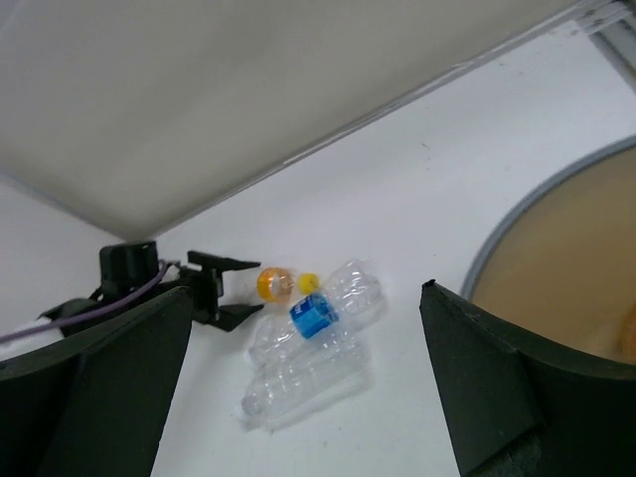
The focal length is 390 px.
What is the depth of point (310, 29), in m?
0.652
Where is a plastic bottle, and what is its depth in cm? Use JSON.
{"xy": [352, 290], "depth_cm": 57.1}
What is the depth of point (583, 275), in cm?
26.4
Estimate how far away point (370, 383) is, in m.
0.488
